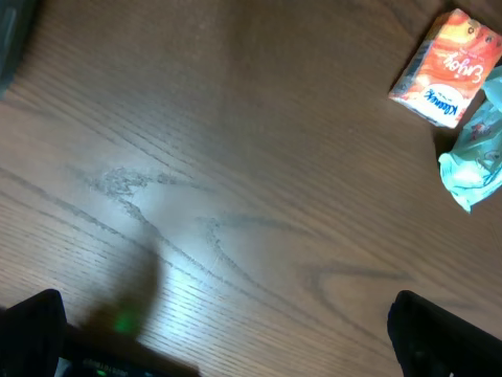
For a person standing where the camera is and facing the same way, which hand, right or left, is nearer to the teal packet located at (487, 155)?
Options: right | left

right

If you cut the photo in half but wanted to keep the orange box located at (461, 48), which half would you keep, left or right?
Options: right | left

right

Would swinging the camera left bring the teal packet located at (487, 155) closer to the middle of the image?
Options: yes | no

no

